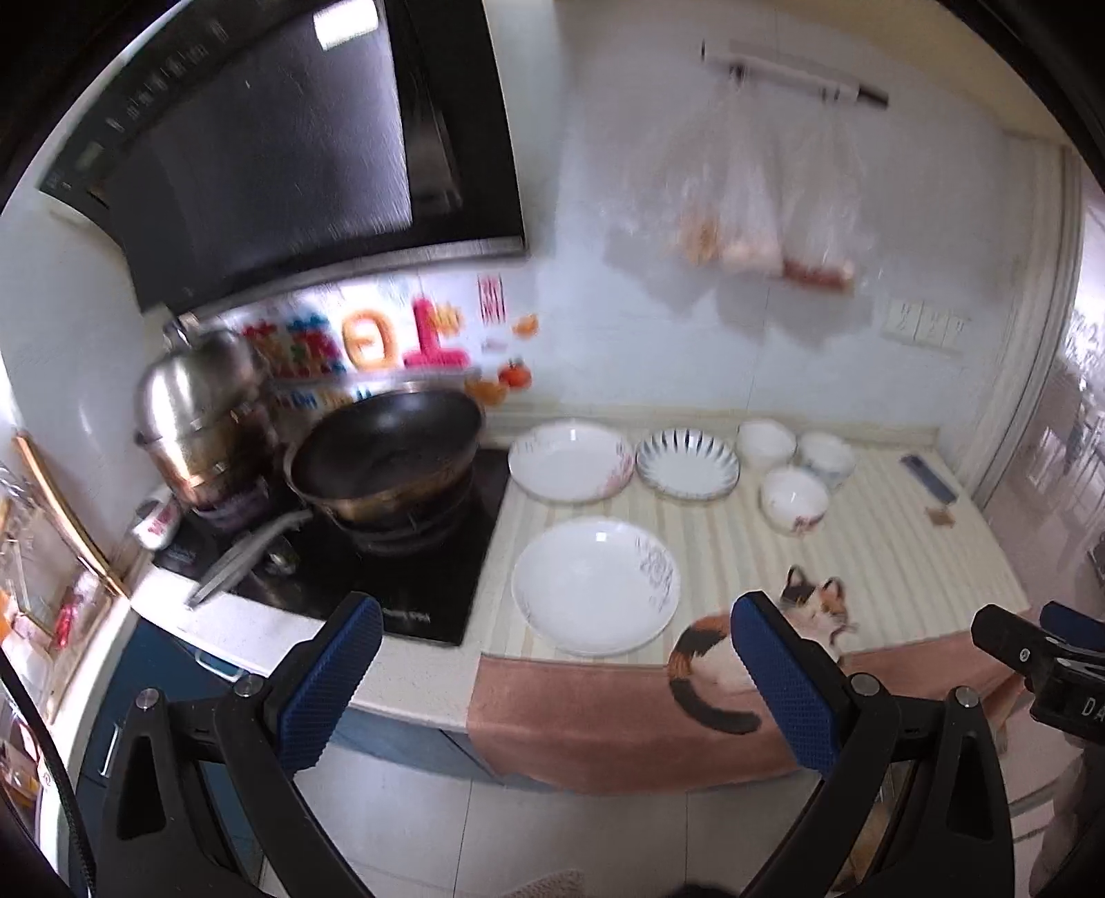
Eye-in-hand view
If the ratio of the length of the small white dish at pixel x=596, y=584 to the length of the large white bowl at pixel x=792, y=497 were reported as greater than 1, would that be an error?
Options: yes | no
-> no
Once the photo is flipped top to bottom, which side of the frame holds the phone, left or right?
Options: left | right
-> right
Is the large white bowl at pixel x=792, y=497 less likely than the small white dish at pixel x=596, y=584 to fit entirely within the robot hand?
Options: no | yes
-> no
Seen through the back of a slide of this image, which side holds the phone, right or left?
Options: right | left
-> left
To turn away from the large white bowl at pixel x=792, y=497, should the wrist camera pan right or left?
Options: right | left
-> left
